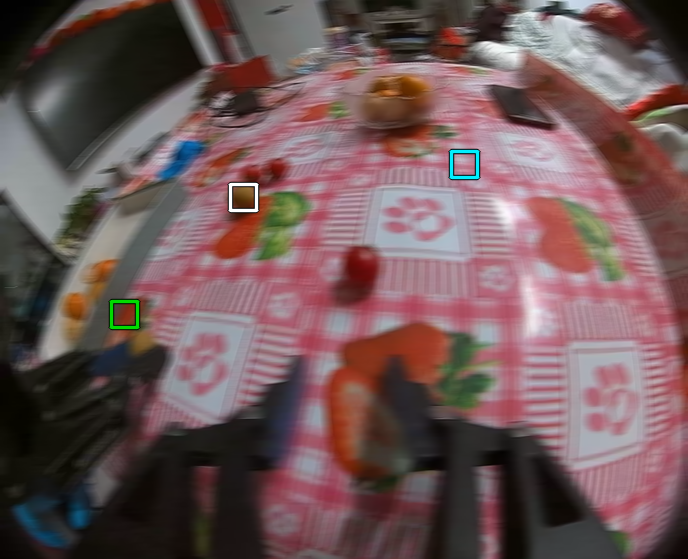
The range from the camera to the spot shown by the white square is 8 inches.
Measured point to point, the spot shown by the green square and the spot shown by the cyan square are 14 inches apart.
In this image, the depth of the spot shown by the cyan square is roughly 8 inches.
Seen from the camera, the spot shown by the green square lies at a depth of 8 inches.
